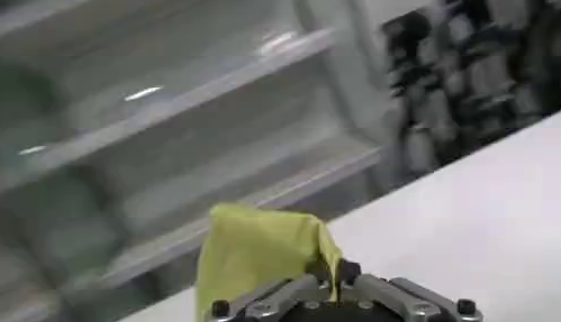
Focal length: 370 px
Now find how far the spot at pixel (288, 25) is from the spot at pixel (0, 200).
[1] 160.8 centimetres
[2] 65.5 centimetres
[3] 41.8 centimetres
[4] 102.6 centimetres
4
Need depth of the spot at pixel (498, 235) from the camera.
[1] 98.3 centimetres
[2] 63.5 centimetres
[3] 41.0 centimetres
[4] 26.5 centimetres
3
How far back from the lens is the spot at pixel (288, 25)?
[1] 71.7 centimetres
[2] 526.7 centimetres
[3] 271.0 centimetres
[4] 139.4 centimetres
4
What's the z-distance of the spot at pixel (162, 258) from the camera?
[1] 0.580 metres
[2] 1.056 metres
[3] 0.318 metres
2
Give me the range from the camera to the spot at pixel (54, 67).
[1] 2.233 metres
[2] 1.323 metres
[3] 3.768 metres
2
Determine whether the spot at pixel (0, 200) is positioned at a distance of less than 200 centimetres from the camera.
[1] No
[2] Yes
2
